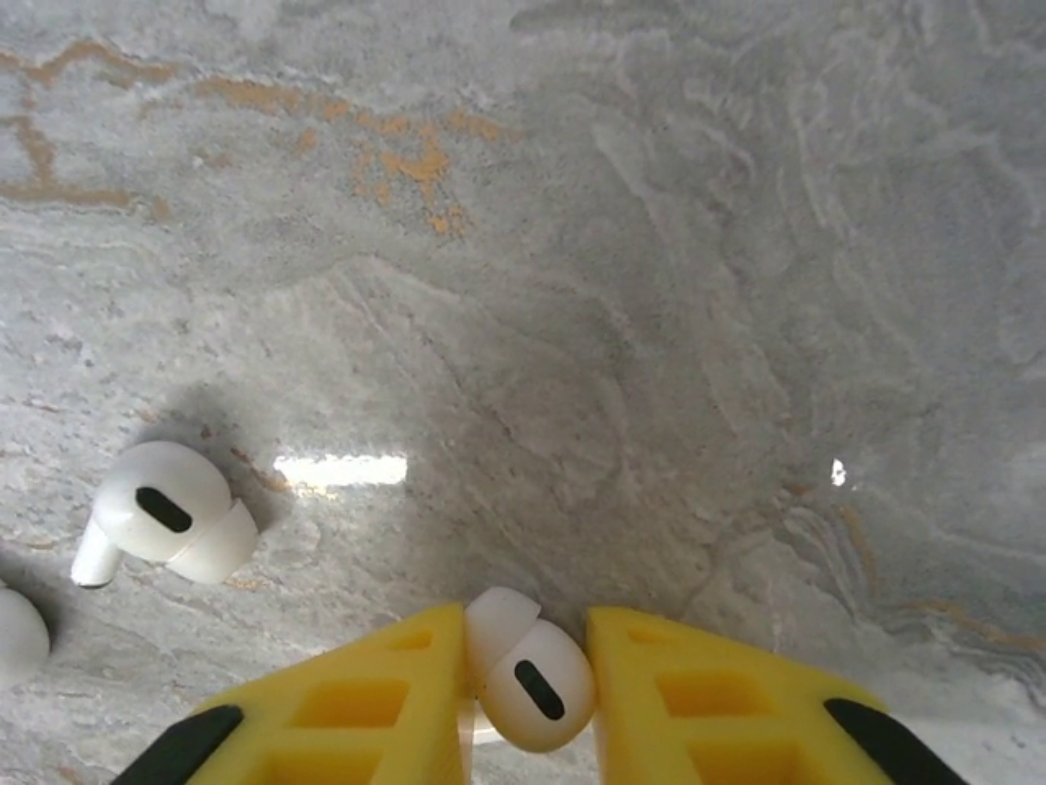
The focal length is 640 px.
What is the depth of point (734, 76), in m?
0.064
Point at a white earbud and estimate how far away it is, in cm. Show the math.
Location: (165, 507)
Edge pixels: (159, 442), (164, 561)
Size in pixels = √((164 - 159)² + (561 - 442)²) = 119 px
Physical size ≈ 1.6 cm
Distance from the camera = focal length · physical size / size in pixels = 640 · 1.6 / 119 = 8.6 cm
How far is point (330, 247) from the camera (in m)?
0.078
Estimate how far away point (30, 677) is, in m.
0.117
